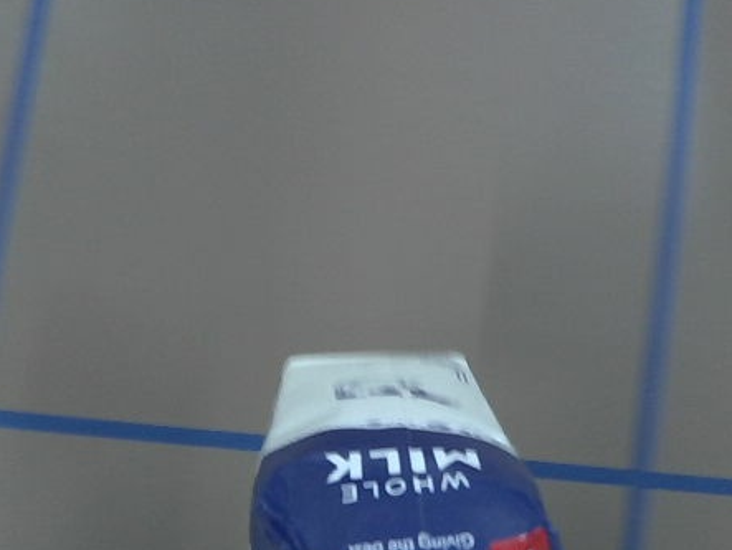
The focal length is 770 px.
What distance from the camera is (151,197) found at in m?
0.45

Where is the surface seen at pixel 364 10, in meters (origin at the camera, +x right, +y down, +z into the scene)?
(-0.001, -0.157, 0.466)

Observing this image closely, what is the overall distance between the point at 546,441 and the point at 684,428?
0.281 ft

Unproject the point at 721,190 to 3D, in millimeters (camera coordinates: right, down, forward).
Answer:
(213, -50, 464)

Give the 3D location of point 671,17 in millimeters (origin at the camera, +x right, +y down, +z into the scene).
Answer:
(184, -155, 470)

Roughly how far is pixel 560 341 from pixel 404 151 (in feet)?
0.47

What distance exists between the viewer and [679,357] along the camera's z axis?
1.468ft

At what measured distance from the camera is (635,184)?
18.14 inches

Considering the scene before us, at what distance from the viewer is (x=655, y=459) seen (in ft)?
1.44

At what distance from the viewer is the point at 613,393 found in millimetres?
445

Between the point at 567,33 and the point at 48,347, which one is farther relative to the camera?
the point at 567,33

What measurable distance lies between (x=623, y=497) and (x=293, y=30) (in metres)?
0.33

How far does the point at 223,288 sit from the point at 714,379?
0.29m

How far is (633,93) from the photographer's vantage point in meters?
0.47

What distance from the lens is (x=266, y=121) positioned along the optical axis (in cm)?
45.7

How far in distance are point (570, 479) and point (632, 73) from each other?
24.4cm

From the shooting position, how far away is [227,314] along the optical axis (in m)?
0.44

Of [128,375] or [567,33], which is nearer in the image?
[128,375]

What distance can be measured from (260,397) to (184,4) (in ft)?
0.78

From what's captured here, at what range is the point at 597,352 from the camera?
449mm
